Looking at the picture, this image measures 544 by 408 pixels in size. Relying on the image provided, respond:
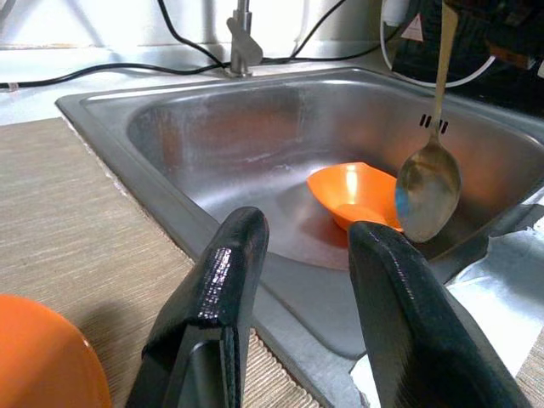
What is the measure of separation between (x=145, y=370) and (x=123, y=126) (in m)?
0.33

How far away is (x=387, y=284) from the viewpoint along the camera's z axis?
71mm

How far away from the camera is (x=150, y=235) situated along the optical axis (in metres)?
0.21

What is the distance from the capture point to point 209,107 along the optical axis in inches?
18.15

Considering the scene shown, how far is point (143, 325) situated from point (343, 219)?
0.37 m

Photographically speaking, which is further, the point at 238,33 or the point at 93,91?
the point at 238,33

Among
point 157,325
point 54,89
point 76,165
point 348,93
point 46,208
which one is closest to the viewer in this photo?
point 157,325

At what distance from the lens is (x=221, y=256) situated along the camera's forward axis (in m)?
0.07

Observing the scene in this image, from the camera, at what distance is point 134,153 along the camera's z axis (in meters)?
0.30

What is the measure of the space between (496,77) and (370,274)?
0.60 m

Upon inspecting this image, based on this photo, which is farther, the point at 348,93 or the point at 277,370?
the point at 348,93

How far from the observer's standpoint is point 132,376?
13.6 centimetres

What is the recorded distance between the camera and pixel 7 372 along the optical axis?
0.12m

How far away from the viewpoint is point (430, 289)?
66mm

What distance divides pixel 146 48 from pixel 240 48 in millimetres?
131

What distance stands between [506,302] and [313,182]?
1.185ft

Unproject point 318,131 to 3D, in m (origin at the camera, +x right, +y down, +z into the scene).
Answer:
(0.078, -0.131, 0.622)

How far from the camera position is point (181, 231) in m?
0.21

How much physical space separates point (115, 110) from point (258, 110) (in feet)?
0.72

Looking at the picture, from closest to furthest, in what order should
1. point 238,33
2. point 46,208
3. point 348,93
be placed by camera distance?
point 46,208
point 238,33
point 348,93

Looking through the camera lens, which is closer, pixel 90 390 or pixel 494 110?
pixel 90 390

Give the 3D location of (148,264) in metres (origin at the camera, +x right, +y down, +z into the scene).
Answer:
(-0.069, 0.033, 0.187)

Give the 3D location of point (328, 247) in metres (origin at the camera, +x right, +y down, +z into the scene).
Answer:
(0.076, 0.062, 0.491)
